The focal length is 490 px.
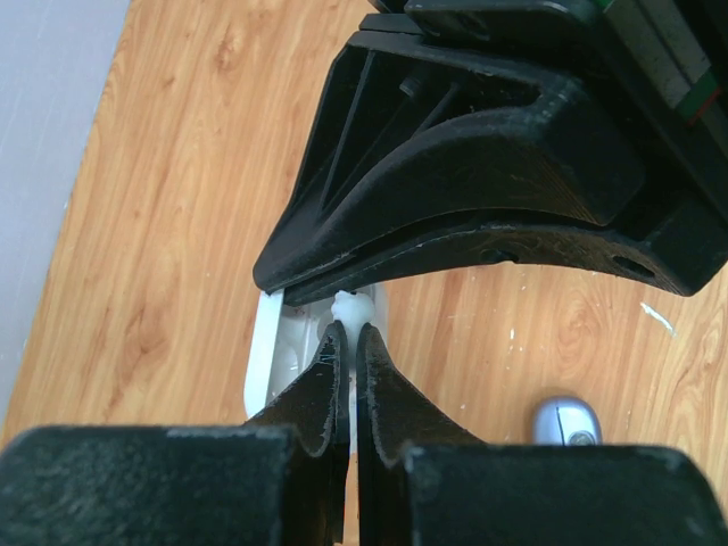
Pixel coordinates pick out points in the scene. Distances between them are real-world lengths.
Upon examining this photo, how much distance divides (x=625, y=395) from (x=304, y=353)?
302 millimetres

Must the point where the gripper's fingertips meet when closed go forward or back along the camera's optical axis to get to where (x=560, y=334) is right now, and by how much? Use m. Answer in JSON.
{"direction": "forward", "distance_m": 0.236}

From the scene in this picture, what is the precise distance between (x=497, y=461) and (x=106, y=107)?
0.633 m

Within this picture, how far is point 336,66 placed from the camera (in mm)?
139

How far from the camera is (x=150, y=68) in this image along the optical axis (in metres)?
0.545

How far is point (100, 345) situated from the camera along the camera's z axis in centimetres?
50.2

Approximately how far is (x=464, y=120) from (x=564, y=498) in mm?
62

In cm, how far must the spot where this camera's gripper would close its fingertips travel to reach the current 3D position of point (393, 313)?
27.8

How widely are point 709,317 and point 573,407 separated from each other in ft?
0.396

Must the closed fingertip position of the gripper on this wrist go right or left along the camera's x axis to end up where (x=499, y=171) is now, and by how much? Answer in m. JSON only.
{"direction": "right", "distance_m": 0.025}

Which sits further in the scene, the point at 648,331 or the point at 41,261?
the point at 41,261

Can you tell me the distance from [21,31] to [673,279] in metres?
0.588

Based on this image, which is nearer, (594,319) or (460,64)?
(460,64)

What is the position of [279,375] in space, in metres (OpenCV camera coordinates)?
(-0.027, 0.033, 0.157)

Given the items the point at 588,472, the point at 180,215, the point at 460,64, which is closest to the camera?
the point at 588,472

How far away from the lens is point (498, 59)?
3.10 inches

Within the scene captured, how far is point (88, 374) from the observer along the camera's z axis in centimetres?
50.0

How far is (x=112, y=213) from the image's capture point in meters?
0.526

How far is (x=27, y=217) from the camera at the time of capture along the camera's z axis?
0.507 metres

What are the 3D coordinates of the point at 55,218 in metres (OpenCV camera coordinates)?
(-0.342, -0.060, 0.537)

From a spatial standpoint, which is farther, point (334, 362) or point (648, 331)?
point (648, 331)

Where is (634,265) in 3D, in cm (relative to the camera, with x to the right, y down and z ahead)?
(5.1, -0.1, 9.2)

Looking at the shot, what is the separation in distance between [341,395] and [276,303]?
0.223 ft

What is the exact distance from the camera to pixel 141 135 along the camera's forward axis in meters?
0.532

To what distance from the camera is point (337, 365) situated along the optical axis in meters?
0.108

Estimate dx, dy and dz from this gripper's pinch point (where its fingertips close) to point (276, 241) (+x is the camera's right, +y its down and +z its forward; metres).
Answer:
(-0.024, -0.029, 0.005)

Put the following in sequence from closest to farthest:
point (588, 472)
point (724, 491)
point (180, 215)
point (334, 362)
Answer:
1. point (588, 472)
2. point (334, 362)
3. point (724, 491)
4. point (180, 215)
